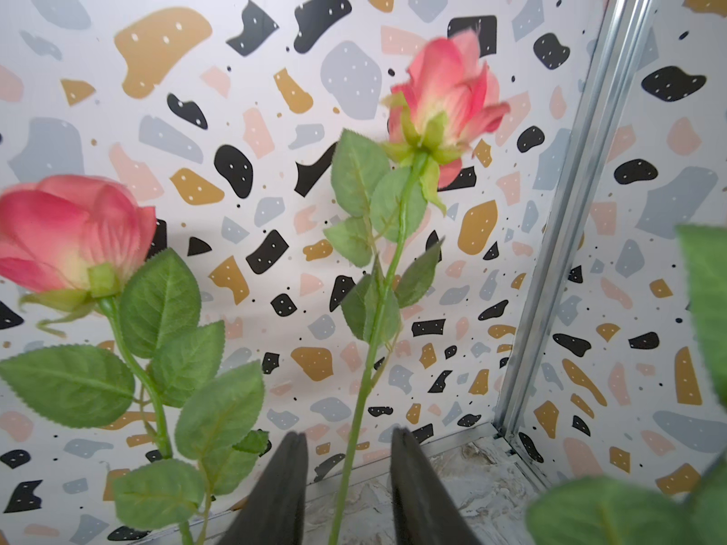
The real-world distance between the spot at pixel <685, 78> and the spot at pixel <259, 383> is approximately 18.3 inches.
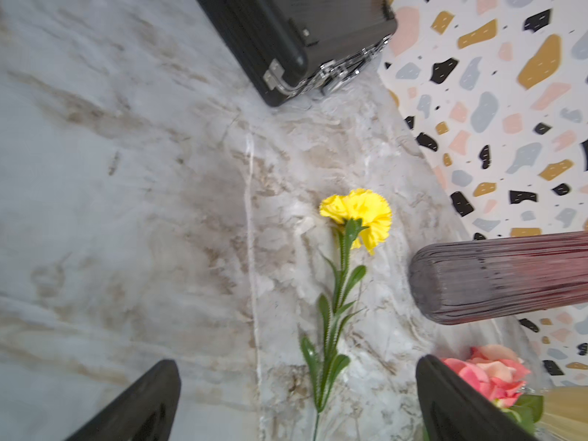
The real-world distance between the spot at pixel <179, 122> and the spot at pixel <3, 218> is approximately 4.7 inches.
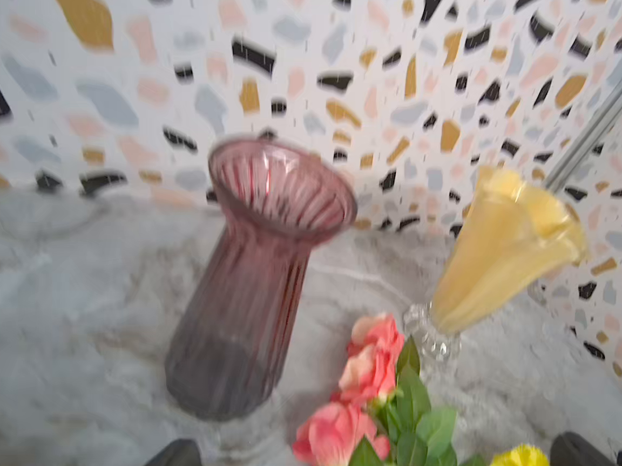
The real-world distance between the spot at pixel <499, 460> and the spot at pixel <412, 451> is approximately 3.9 inches.
